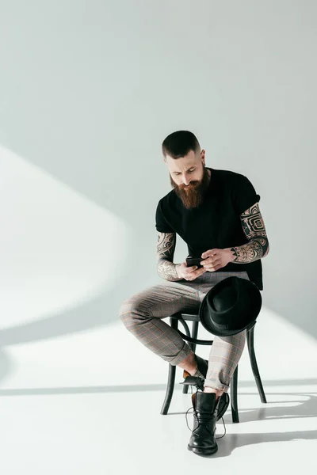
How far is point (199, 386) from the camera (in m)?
2.629
